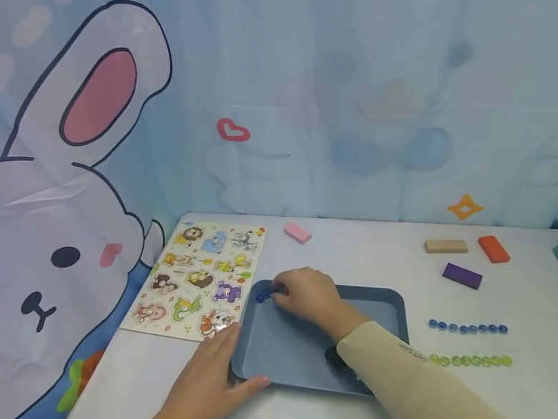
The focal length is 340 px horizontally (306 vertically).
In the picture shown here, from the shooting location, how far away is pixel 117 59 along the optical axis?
500 millimetres

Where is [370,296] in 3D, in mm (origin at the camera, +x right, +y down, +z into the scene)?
(163, 172, 623)

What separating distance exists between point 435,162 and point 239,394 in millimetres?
534

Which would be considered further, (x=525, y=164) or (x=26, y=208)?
(x=525, y=164)

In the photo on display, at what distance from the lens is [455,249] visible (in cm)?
68.1

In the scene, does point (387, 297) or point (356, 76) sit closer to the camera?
point (356, 76)

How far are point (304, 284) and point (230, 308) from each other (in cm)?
18.6

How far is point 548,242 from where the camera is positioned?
2.227 feet

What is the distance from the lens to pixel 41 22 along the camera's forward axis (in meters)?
0.394

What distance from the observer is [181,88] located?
583 mm

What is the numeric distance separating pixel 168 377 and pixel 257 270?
0.255 m

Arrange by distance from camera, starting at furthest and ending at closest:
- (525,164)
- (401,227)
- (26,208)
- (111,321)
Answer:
(401,227) → (111,321) → (525,164) → (26,208)

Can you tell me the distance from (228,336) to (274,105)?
440 mm

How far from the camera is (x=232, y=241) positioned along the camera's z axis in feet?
2.540

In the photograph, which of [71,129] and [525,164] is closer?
[71,129]

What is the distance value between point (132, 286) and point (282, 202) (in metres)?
0.371

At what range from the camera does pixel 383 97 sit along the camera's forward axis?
1.801 ft

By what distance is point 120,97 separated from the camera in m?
0.530

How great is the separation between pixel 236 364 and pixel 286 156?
0.424 m

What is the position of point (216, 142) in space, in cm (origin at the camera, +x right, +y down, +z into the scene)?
(-12.8, -15.3, 68.9)

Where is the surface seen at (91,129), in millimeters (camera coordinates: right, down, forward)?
(-278, -132, 495)

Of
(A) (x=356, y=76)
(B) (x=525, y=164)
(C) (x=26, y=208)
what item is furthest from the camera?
(B) (x=525, y=164)

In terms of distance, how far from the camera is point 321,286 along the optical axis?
21.58 inches
